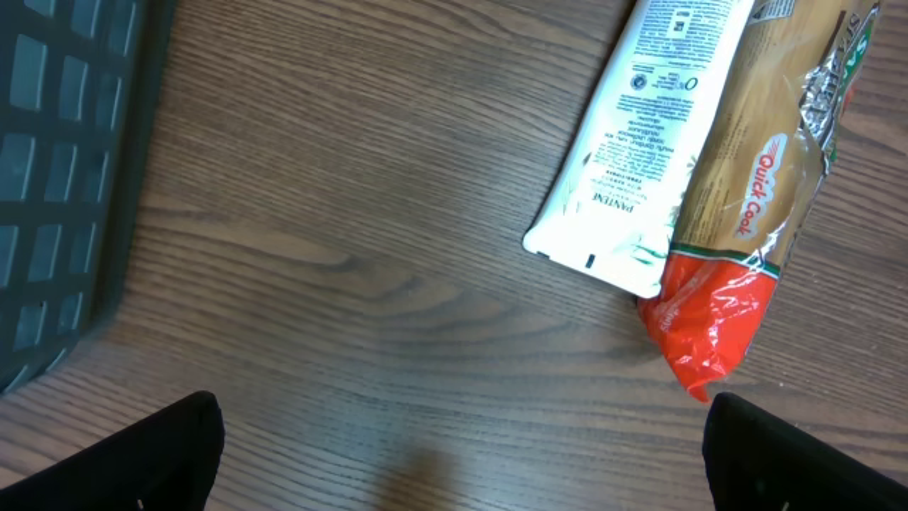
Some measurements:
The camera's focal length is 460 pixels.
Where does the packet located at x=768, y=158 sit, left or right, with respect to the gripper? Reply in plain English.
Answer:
Confirmed: right.
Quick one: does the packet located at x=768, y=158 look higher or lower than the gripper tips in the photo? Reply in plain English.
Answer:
The packet located at x=768, y=158 is higher in the photo.
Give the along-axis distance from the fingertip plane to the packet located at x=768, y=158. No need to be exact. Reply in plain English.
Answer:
Around 0.14 meters to go.
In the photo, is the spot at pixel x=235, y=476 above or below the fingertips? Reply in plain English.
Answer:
The spot at pixel x=235, y=476 appears below the fingertips in the photo.
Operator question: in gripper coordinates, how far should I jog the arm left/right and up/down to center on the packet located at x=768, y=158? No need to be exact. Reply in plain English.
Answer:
The gripper should go 0.14 meters right and 0.02 meters up.
